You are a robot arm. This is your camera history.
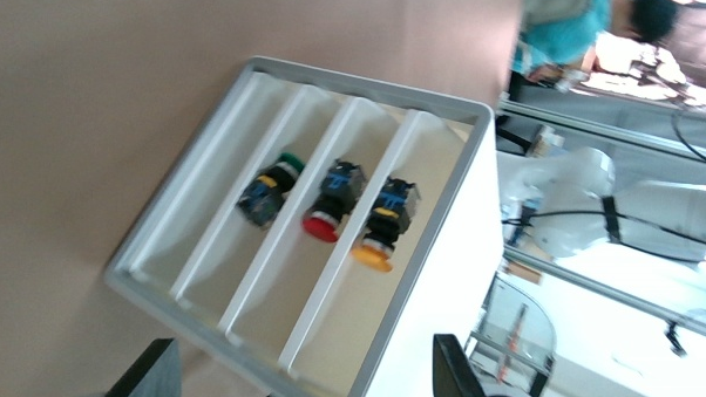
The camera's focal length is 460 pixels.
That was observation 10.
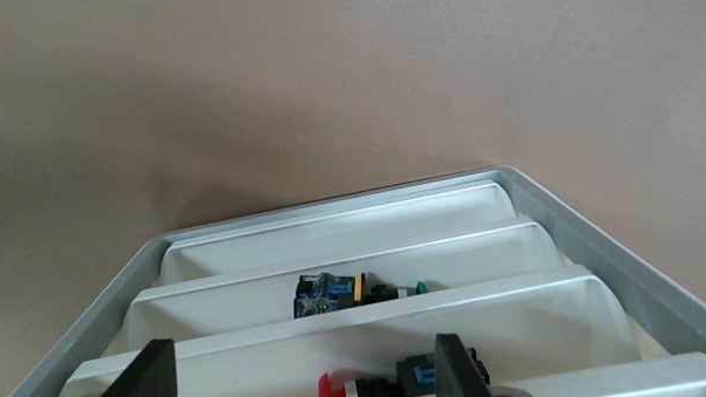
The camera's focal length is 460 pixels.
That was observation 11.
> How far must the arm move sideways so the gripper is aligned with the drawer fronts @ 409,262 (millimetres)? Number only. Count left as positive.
-54
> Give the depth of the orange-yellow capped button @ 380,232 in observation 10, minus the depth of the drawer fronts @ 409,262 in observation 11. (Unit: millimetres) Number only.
116
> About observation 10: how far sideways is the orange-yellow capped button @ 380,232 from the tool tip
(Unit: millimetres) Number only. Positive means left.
-47
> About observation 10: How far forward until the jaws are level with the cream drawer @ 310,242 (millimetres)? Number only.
270
